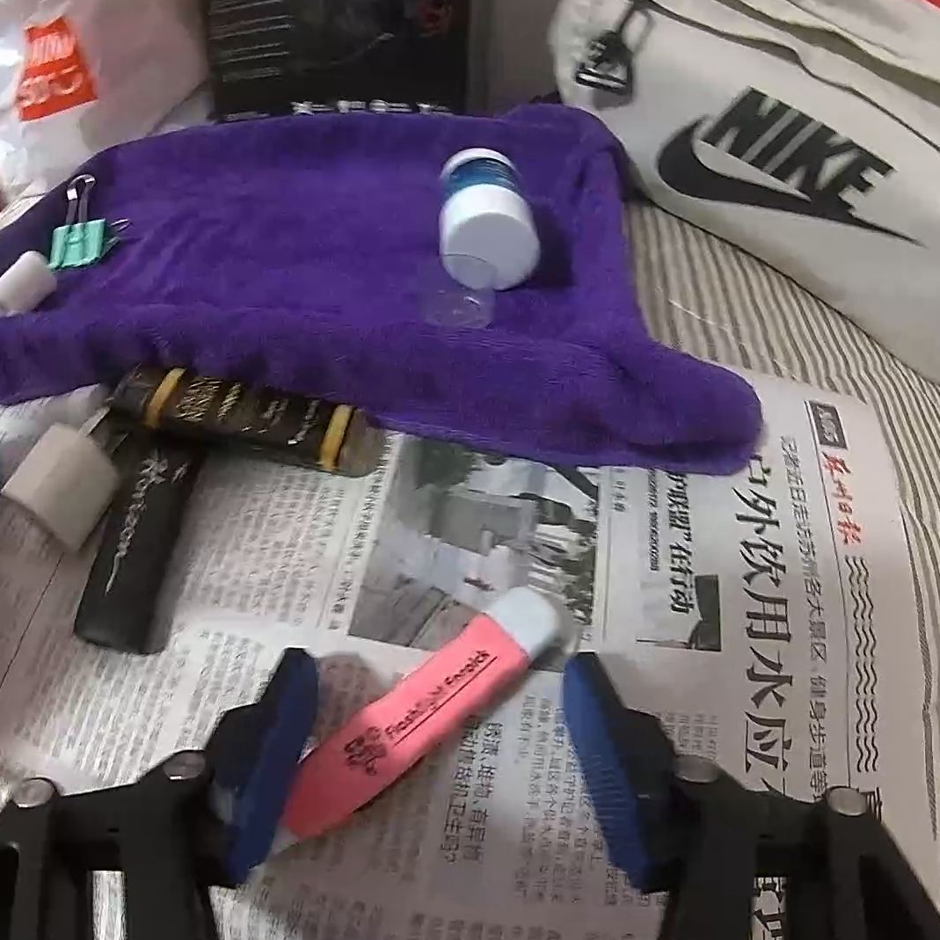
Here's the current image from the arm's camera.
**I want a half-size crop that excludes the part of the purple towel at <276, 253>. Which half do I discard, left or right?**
left

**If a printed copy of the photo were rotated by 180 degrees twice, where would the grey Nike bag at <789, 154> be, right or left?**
right

